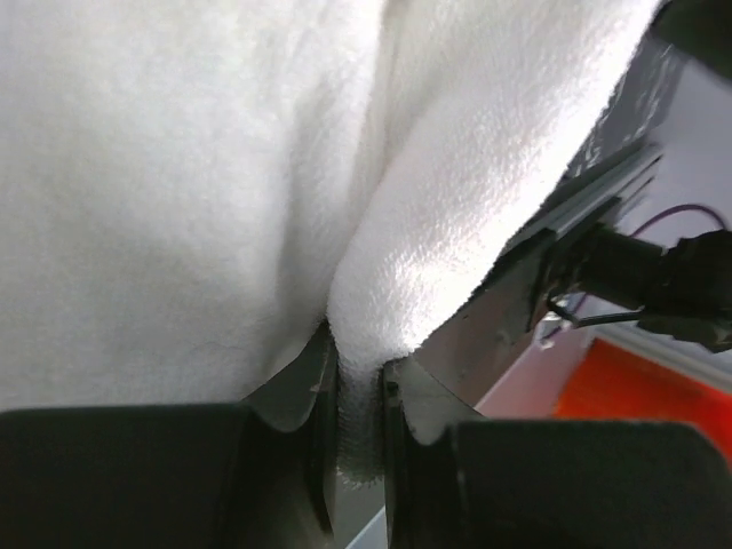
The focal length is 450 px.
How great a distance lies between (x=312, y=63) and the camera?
4.57 inches

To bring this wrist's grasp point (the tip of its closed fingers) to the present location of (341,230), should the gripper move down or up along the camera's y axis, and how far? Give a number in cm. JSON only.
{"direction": "up", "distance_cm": 3.4}

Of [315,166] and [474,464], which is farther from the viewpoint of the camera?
[315,166]

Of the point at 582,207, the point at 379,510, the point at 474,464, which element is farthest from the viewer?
the point at 582,207

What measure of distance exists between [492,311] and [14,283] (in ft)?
0.880

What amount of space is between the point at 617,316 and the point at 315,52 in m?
0.382

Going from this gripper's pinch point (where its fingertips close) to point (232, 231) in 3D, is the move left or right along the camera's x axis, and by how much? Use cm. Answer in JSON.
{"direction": "left", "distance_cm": 3.4}

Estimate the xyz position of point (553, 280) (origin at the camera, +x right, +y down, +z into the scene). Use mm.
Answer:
(156, 2, 375)

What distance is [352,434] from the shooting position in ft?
0.390

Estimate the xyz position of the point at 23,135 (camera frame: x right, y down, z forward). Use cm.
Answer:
(-6.2, -2.6, 7.9)

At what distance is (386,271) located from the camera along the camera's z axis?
12.1cm

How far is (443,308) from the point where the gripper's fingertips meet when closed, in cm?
3.5

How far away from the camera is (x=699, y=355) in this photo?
61.5cm

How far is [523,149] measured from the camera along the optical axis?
121 millimetres

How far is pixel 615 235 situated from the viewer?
39.8cm

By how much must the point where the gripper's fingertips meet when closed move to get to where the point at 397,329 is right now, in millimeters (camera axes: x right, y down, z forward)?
(10, -6, -33)

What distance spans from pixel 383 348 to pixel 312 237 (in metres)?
0.044

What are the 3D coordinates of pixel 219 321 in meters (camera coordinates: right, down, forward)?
(-0.043, 0.012, 0.128)

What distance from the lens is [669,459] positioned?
31 millimetres

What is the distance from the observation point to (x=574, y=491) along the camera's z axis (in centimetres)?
3.0

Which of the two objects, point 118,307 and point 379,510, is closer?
point 118,307

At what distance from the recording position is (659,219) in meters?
0.641

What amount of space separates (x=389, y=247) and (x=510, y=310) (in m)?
0.240

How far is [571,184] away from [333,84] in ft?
1.028

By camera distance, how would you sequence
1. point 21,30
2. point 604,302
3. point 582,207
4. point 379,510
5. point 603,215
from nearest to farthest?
1. point 21,30
2. point 379,510
3. point 582,207
4. point 603,215
5. point 604,302

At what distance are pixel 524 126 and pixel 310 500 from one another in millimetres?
105

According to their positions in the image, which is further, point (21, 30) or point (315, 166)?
point (315, 166)
